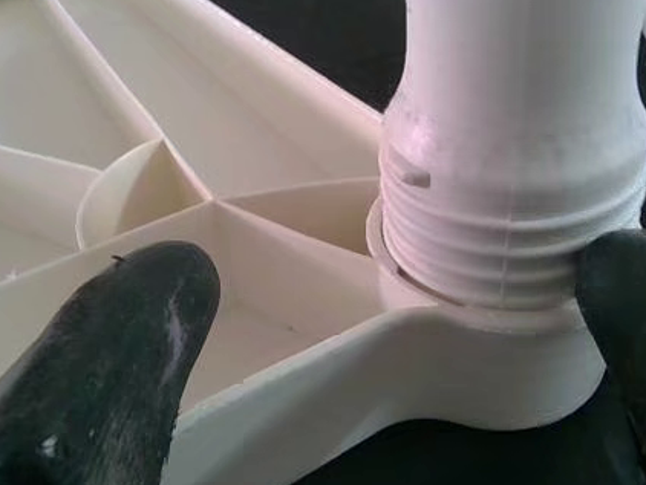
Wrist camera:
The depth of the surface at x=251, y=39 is 20.4 centimetres.
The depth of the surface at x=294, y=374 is 9.8 centimetres.
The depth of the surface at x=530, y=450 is 12.0 centimetres.
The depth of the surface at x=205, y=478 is 10.1 centimetres.
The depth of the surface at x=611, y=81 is 8.5 centimetres.
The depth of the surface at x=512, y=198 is 9.1 centimetres.
